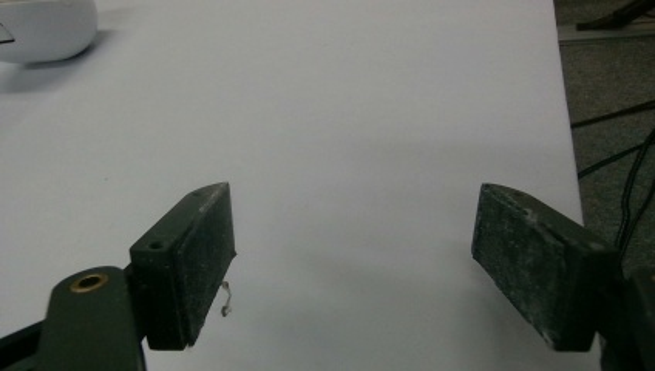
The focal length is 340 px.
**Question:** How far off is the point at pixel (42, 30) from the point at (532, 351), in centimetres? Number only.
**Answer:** 39.8

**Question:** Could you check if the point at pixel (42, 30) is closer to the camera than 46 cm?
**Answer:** yes

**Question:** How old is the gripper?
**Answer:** I can't tell how old the gripper is from a photo.

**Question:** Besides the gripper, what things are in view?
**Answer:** white tabletop, rounded white object, dark cables, grey floor

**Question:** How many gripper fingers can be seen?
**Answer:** There are two gripper fingers.

